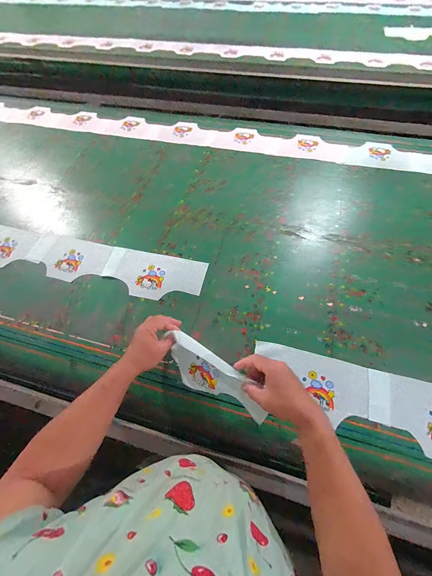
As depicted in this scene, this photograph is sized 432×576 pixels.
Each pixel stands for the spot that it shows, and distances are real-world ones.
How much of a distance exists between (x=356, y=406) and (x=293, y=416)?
0.757ft

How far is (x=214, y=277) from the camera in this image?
73.2 cm

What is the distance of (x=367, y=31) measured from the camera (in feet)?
4.929

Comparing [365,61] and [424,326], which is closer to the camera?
[424,326]

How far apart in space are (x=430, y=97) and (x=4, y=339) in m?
1.898

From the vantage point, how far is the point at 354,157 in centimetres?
94.5

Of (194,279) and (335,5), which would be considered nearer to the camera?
(194,279)

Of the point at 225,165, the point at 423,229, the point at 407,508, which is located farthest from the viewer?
the point at 225,165

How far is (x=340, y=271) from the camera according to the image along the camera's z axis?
2.396 ft

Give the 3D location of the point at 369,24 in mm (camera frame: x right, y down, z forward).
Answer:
(907, -1560, 1490)

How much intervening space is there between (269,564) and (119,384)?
0.347 metres

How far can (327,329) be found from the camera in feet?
2.102

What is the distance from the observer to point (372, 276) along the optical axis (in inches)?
27.48

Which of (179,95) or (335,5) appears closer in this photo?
(179,95)

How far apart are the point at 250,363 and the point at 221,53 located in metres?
1.704

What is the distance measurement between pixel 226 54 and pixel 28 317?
1651mm

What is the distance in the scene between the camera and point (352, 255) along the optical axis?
0.749m

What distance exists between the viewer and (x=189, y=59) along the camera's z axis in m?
1.413

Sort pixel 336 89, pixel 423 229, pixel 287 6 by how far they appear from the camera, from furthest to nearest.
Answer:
pixel 287 6
pixel 336 89
pixel 423 229

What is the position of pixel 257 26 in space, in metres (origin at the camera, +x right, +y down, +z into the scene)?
(0.279, -1.749, 1.682)

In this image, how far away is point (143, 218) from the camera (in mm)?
844

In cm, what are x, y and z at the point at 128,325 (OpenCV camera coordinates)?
(-23.4, 10.0, 67.3)

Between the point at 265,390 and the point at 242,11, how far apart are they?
2.333 m
